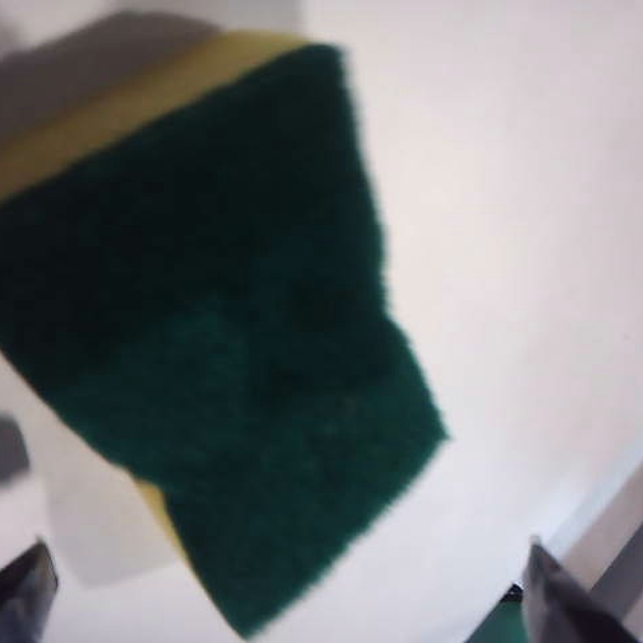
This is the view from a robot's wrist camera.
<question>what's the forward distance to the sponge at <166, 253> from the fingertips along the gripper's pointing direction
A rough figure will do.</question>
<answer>1 in</answer>
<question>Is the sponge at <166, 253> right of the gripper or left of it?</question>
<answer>Left</answer>
